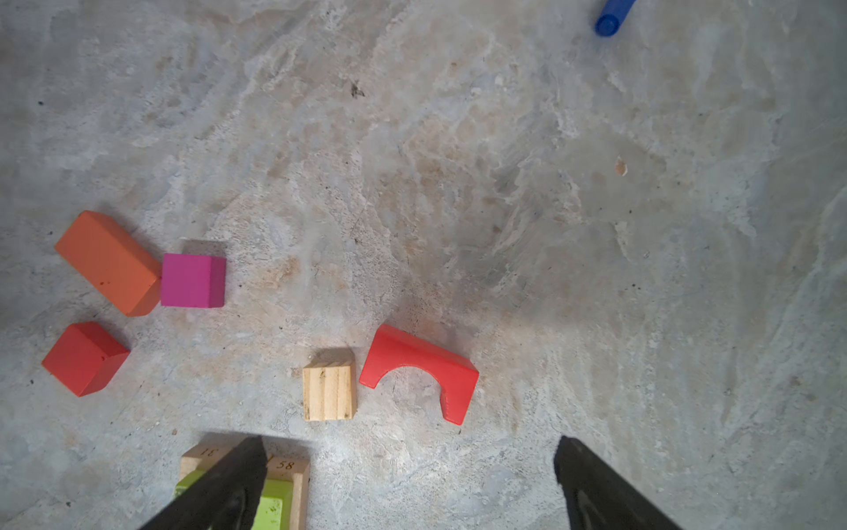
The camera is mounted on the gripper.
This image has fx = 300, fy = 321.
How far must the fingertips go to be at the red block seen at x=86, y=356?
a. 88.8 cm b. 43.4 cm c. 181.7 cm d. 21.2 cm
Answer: d.
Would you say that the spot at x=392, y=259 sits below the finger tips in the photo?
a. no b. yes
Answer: a.
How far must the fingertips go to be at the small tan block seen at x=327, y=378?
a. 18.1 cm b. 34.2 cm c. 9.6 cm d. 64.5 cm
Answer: c.
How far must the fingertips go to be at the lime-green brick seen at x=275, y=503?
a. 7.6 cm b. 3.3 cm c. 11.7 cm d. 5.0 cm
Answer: c.
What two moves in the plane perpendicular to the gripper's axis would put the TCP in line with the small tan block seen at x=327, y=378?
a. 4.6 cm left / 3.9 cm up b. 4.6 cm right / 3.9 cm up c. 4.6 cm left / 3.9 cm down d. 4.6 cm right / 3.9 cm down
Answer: c.
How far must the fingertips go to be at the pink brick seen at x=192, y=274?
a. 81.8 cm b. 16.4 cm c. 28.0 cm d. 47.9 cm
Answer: b.
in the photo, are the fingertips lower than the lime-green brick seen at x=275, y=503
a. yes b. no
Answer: b.
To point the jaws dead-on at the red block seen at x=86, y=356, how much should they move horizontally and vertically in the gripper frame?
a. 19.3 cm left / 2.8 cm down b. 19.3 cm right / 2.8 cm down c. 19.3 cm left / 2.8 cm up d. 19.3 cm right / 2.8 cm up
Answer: a.
